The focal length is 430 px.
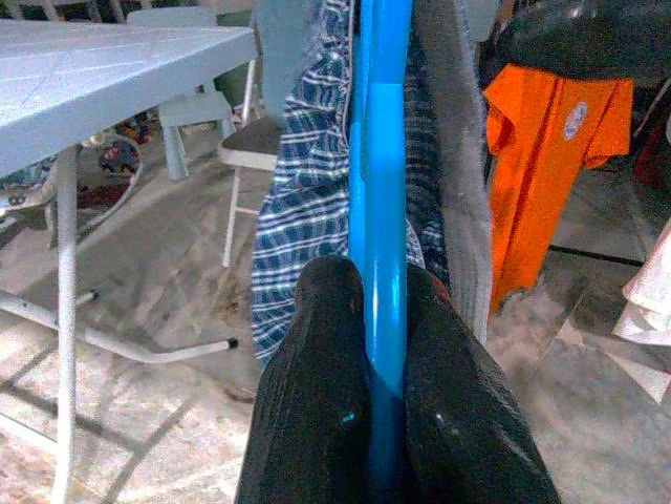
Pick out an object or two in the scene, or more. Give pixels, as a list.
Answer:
- blue hanger (377, 211)

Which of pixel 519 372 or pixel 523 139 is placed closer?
pixel 523 139

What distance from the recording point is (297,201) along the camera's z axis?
0.17 meters

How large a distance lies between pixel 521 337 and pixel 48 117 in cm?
109.1

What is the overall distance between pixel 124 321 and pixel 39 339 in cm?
19.5

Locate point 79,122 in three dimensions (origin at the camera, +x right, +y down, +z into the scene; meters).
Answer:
(-0.266, -0.132, 0.433)

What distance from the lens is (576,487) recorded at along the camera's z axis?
0.82 m

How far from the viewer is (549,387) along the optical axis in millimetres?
991

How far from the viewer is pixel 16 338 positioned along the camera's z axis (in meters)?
1.05

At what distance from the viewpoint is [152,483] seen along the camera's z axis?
2.615 ft

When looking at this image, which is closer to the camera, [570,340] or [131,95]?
[131,95]

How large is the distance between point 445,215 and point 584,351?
1129 mm

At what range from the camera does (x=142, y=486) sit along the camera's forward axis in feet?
2.60

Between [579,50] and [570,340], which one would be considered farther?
[570,340]

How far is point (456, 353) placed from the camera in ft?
0.21

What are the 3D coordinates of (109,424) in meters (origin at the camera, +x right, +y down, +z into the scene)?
(-0.482, 0.366, 0.889)

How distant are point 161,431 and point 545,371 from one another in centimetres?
88.7

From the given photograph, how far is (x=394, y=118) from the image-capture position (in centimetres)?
8.3
